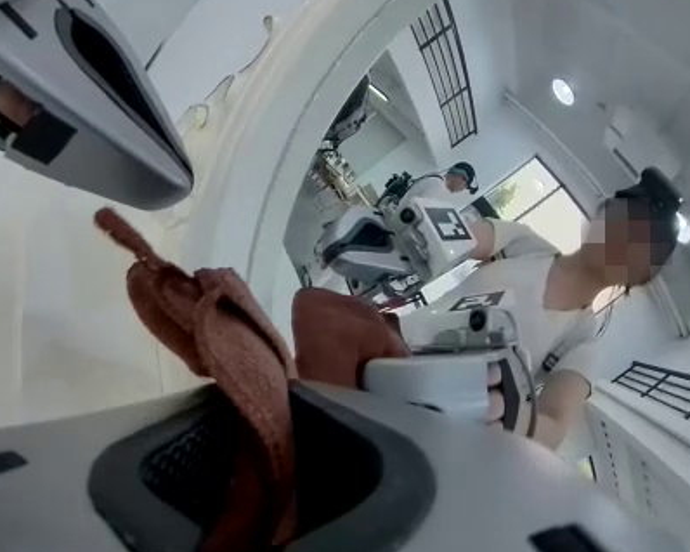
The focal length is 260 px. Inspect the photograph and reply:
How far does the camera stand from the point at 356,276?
0.26 meters

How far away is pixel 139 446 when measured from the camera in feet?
0.15

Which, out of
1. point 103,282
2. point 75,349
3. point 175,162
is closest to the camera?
point 175,162

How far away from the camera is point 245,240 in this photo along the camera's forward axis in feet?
0.57

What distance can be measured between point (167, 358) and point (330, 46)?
0.942 feet

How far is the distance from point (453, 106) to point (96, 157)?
610.9 cm

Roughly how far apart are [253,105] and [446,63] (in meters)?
5.24

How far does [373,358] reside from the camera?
0.17 meters

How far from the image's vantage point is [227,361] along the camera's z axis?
0.268 ft

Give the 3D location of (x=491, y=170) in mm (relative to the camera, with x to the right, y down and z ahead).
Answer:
(3424, -2257, 5617)

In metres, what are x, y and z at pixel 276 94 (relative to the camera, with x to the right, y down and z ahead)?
(-0.043, -0.130, 0.156)

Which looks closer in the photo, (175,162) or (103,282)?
(175,162)

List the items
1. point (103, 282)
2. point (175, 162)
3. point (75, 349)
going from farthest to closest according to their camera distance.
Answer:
1. point (103, 282)
2. point (75, 349)
3. point (175, 162)

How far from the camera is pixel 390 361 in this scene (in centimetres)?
16.2

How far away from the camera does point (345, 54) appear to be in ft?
0.53

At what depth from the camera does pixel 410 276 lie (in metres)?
0.29

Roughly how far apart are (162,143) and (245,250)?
0.10 meters

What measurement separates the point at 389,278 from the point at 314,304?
126mm

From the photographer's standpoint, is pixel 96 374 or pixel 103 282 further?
pixel 103 282

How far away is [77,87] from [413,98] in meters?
5.26

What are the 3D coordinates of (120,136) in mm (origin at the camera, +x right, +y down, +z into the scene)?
(-69, -45, 56)

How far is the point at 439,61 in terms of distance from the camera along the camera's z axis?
3595mm
